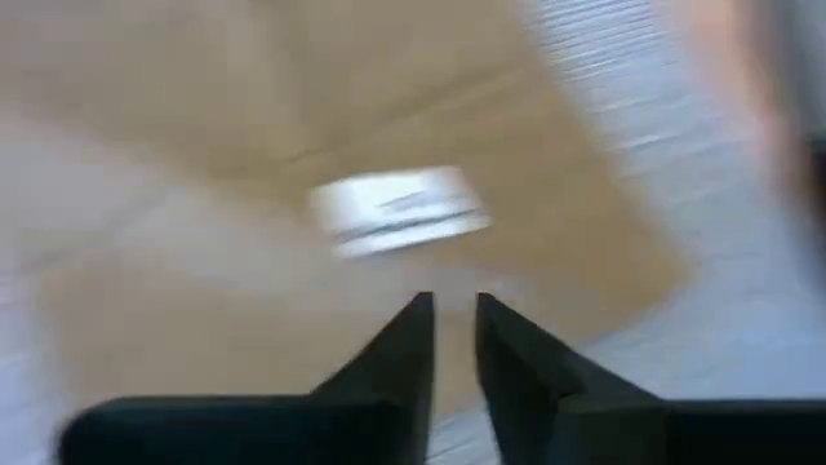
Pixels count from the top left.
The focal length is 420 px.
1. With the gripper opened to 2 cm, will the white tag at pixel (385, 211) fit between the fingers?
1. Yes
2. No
2
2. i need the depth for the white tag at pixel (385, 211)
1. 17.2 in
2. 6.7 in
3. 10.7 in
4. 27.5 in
2
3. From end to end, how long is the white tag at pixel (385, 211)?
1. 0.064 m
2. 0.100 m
1
